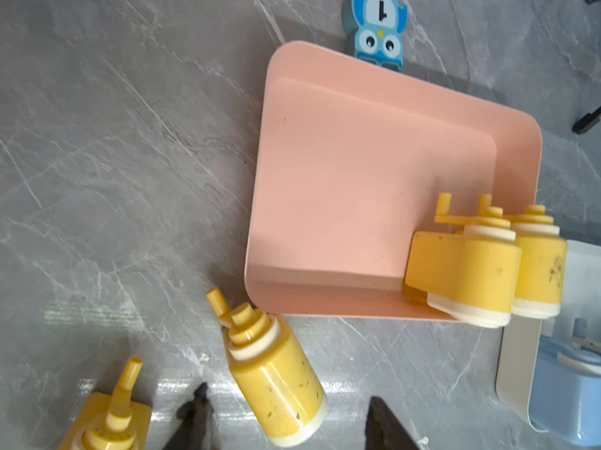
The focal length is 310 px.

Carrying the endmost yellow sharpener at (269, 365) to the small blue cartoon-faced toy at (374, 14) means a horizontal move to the right in the frame.
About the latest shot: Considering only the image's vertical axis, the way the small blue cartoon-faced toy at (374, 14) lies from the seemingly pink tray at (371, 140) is up.
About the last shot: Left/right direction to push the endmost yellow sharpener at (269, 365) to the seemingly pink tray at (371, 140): right.
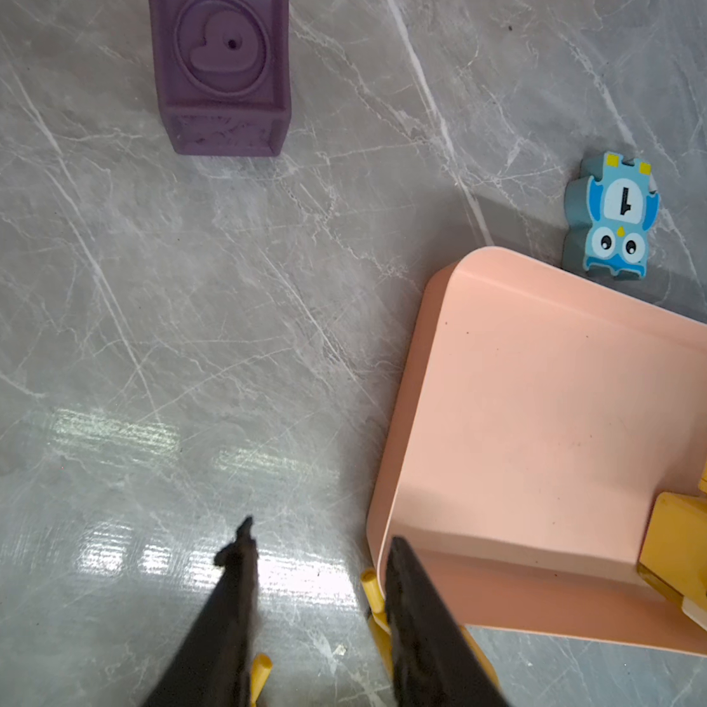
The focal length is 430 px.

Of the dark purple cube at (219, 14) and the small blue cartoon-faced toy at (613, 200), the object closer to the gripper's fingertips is the dark purple cube.
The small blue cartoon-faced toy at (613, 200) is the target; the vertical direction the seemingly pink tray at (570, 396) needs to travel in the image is up.
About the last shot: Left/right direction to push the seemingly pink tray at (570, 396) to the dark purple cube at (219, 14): left.
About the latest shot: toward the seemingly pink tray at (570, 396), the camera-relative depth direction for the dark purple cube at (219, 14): farther
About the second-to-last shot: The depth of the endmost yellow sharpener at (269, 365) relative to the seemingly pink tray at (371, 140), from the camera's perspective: closer.
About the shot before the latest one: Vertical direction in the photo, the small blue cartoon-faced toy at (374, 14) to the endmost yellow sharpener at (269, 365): down.
